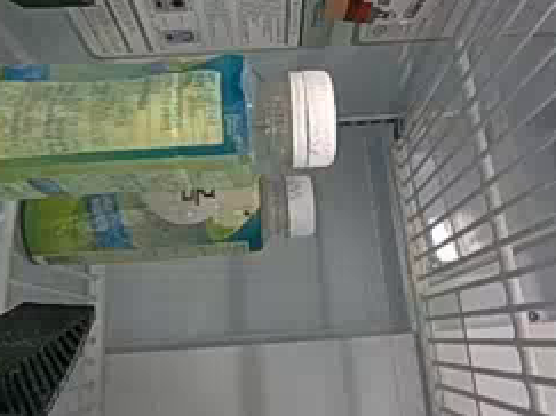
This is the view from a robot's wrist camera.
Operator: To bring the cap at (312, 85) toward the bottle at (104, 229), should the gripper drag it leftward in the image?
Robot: yes
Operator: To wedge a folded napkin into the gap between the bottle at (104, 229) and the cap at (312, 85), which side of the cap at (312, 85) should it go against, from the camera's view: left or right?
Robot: left
